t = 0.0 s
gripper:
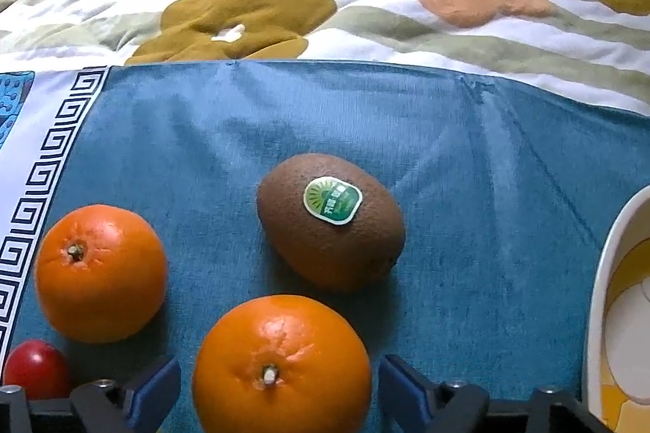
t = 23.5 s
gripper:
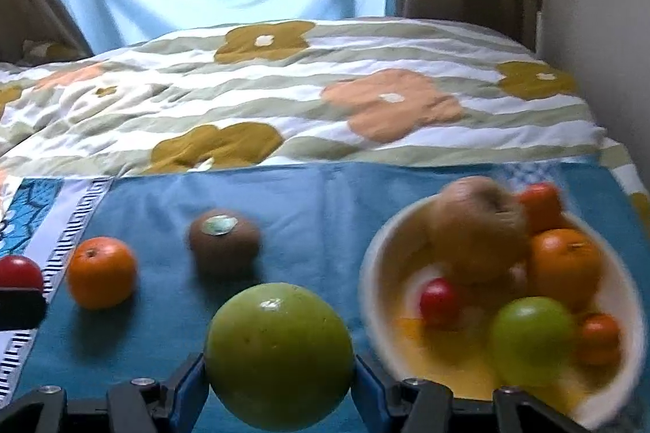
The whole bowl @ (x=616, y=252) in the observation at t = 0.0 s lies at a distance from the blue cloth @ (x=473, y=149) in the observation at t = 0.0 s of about 0.093m.
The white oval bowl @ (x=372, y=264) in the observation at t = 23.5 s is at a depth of 0.271m.
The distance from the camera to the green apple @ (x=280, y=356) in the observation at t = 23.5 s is 0.114m.
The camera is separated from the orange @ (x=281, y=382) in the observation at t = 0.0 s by 0.114m.
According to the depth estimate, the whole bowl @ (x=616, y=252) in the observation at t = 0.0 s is 0.141m from the camera.
